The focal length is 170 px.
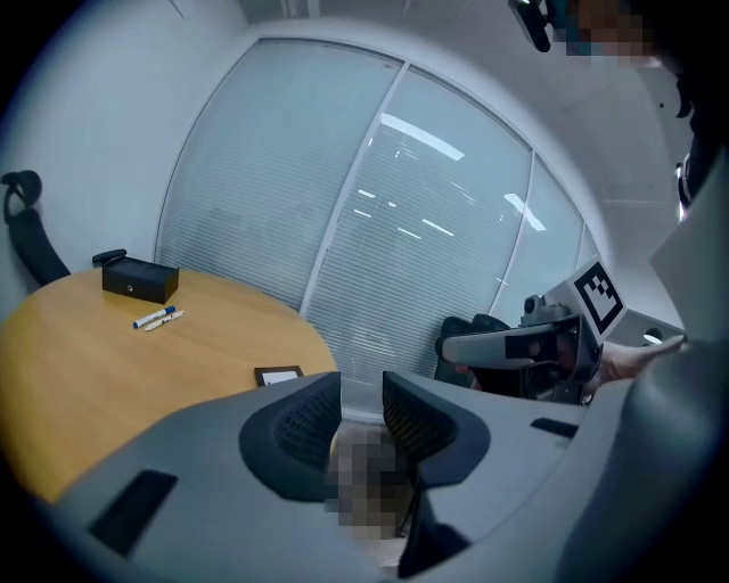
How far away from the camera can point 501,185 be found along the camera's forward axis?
0.941 meters

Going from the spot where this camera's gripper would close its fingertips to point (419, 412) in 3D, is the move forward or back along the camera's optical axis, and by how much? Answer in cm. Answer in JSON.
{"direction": "back", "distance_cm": 4.0}

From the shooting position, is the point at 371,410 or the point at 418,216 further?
the point at 371,410

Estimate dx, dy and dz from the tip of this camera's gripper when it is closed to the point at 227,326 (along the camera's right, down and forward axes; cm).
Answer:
(-46.2, 6.8, 36.1)

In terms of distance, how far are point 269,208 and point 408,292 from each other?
92.3cm

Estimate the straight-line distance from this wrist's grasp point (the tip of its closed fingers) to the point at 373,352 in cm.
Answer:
103.3

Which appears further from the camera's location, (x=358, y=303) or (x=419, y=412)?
(x=358, y=303)

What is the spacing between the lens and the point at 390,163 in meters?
0.841

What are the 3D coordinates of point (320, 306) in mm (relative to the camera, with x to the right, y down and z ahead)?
(-258, 100, 966)

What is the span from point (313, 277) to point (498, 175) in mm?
1451

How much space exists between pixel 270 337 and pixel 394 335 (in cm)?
75.0

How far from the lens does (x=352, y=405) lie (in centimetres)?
115.4

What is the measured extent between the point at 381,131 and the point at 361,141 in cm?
14.2

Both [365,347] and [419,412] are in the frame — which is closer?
[419,412]

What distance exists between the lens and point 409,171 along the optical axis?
864mm

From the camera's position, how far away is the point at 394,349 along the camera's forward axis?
108.9 cm

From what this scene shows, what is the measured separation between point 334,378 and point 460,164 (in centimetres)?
132.6

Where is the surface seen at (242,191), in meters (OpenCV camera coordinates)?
(-0.692, -0.549, 0.767)

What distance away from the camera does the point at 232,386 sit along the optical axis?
294mm

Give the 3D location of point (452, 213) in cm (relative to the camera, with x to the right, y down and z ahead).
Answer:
(53.9, -47.2, 94.9)

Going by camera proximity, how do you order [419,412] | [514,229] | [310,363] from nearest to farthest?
[419,412], [310,363], [514,229]

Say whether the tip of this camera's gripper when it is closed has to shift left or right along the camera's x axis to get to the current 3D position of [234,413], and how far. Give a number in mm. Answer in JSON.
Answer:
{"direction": "left", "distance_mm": 62}

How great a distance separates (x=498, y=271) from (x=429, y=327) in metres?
0.673

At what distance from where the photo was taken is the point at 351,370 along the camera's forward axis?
1.089 m

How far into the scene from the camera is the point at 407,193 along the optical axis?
0.891 metres

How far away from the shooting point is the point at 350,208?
87.3 cm

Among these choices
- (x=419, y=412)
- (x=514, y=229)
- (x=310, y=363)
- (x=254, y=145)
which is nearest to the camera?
(x=419, y=412)
